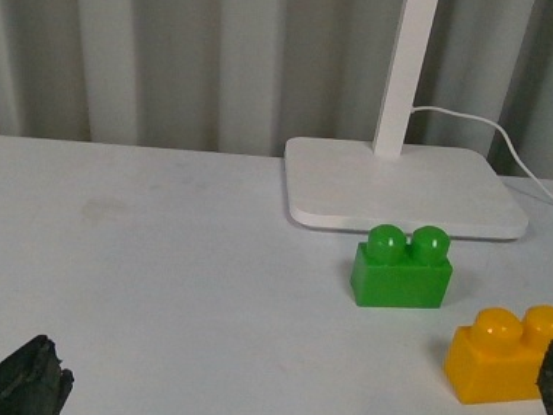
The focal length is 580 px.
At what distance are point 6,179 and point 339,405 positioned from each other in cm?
39.2

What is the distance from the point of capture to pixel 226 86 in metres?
0.66

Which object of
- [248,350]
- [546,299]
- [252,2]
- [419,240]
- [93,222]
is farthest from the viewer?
[252,2]

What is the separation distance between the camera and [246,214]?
53.4 centimetres

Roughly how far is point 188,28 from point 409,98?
0.26 metres

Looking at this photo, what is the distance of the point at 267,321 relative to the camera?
40.6cm

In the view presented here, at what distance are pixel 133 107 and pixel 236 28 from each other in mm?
145

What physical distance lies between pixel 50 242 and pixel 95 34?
265 millimetres

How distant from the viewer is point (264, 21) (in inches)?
23.98

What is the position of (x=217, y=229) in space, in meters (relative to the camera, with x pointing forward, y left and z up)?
(0.508, 0.052, -0.019)

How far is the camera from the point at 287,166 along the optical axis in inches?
22.88

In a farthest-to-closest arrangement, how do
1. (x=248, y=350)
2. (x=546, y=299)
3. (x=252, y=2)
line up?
(x=252, y=2)
(x=546, y=299)
(x=248, y=350)

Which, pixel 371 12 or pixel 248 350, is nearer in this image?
pixel 248 350

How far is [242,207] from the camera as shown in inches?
21.51

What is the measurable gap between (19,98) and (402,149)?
17.04 inches

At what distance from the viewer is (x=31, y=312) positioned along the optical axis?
1.283 ft

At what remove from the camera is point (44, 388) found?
0.288 feet

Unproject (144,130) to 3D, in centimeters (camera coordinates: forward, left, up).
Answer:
(68.3, 15.5, 9.0)

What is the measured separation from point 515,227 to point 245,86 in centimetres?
31.4

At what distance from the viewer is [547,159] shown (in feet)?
2.25

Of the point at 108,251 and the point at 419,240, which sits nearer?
the point at 419,240

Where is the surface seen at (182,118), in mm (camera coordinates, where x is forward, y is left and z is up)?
(703, 113, 106)

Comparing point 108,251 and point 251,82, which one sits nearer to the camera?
point 108,251
